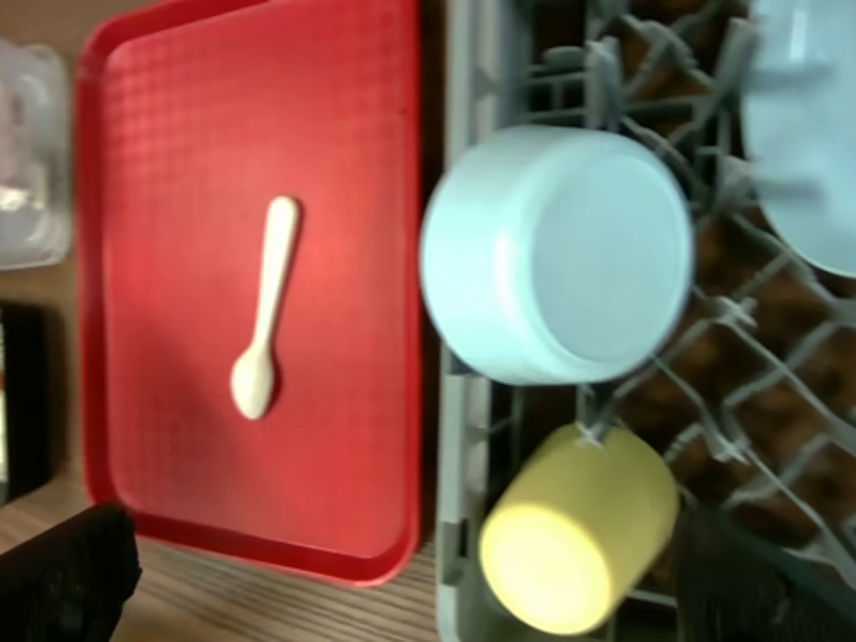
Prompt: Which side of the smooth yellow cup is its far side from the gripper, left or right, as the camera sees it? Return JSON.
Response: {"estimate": "right"}

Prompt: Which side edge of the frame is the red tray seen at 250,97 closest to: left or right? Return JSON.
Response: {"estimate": "left"}

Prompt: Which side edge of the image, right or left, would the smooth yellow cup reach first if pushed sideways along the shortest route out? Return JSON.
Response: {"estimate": "right"}

